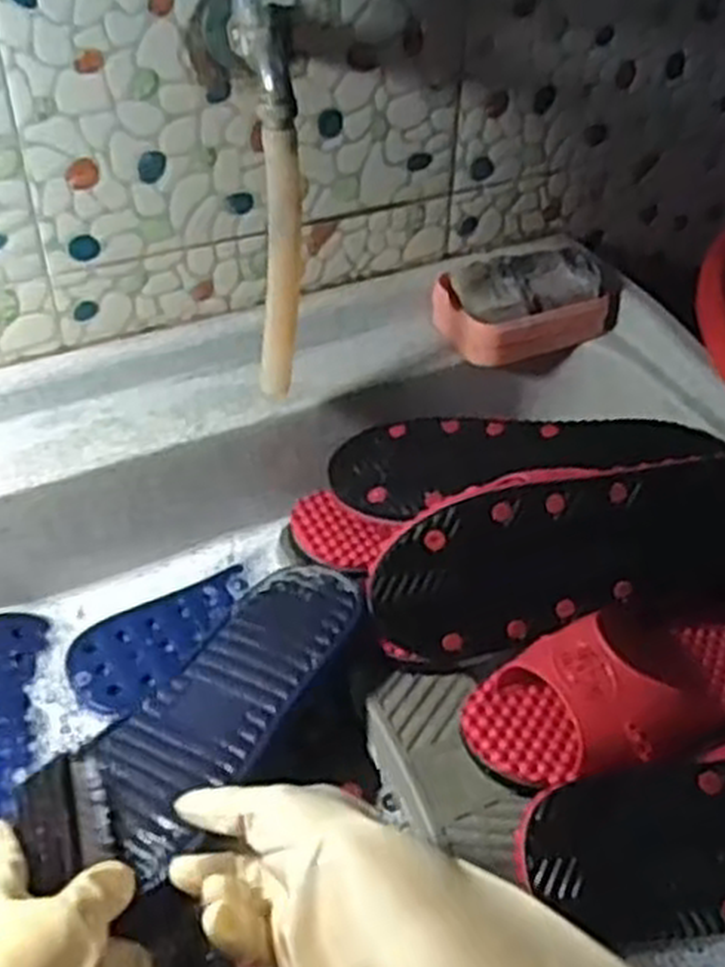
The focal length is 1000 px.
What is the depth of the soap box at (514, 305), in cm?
74.8
